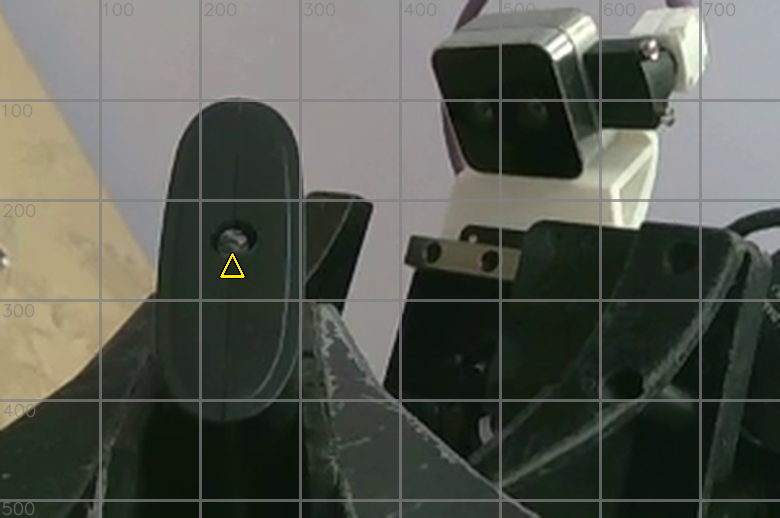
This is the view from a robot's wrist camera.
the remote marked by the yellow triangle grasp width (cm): 1.5
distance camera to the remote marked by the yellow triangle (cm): 10.1
